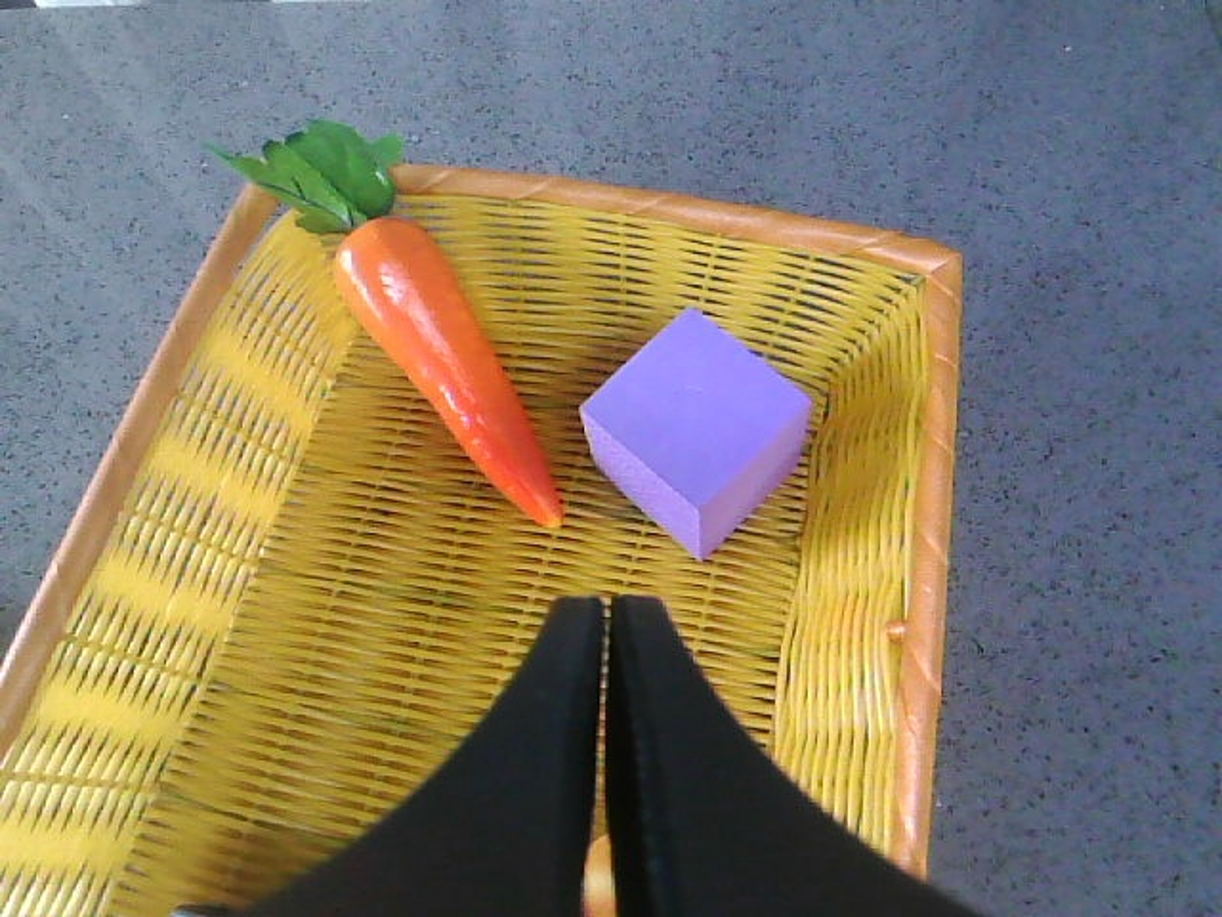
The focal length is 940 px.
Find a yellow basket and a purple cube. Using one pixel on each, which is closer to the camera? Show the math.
Yellow basket: pixel (291, 597), depth: about 37.8 cm
Purple cube: pixel (697, 428), depth: about 33.2 cm
Comparison: 33.2 < 37.8
Answer: purple cube
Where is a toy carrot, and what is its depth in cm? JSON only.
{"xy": [396, 277], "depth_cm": 36.3}
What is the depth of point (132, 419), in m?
0.34
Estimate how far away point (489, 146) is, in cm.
48.6
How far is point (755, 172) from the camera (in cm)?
46.7
